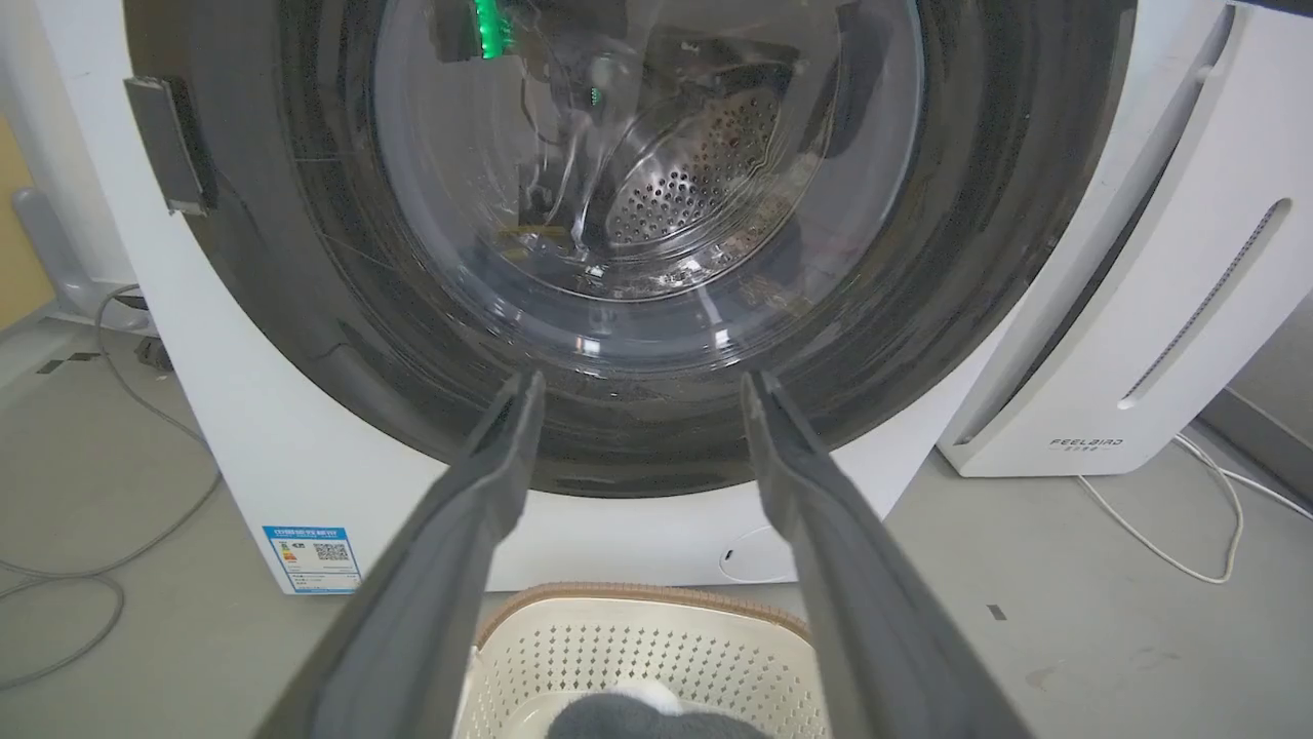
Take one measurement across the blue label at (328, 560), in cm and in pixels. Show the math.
True span ≈ 6.9 cm
Edge pixels: (279, 560), (356, 560)
Apparent span = 356 - 279 = 77 px
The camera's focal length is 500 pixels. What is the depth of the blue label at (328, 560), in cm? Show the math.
Depth = focal length × true span / apparent span = 500 × 6.9 / 77 = 44.8 cm
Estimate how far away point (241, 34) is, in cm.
21.3
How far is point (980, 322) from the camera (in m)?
0.33
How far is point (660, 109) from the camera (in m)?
0.32
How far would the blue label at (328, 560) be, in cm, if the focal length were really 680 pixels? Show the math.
Depth = focal length × true span / apparent span = 680 × 6.9 / 77 = 60.9 cm
